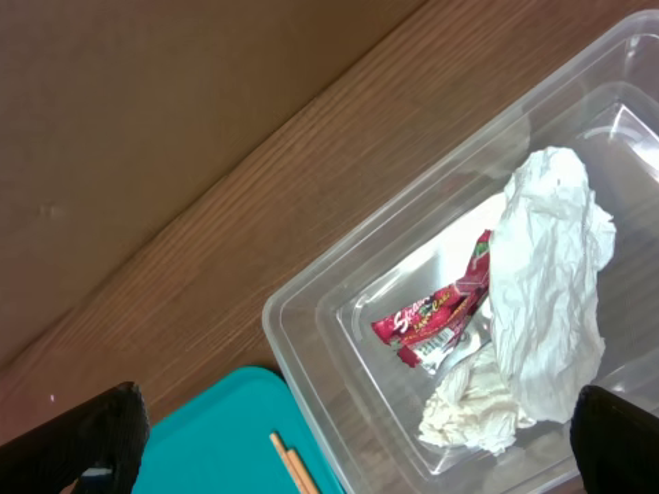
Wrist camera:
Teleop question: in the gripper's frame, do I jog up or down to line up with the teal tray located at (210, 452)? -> Down.
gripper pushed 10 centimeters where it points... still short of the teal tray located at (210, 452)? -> Yes.
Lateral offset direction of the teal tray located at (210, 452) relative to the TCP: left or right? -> Left.
